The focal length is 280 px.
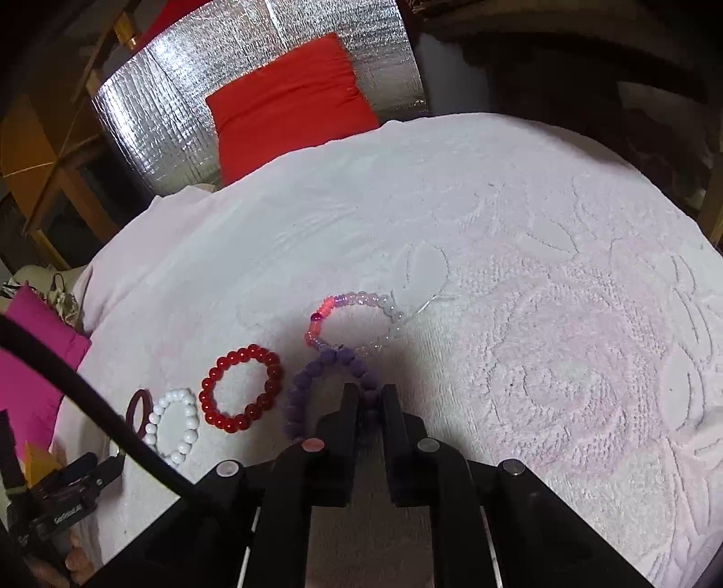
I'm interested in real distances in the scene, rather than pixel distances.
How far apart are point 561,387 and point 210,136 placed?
100.3cm

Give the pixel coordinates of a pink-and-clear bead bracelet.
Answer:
(357, 324)

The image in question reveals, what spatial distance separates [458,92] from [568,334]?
892mm

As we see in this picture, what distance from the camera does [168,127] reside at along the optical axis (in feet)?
1.84

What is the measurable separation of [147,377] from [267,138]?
0.57 m

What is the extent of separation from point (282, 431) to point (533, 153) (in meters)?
0.37

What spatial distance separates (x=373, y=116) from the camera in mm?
538

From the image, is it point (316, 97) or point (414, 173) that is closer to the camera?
point (414, 173)

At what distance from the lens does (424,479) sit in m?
0.07

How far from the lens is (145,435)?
16.3 centimetres

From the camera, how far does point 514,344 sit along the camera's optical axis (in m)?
0.13

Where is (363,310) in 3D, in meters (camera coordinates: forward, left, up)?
(0.170, 0.002, 0.005)

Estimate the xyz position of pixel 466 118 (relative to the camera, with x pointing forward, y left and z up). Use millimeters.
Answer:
(367, -173, 348)

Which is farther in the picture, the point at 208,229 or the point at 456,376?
the point at 208,229

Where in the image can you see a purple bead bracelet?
[312, 385]

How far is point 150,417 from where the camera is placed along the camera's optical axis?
16.9 centimetres

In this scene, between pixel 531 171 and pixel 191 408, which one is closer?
pixel 191 408

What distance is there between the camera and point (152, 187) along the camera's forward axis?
0.71 meters

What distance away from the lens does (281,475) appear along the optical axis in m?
0.06
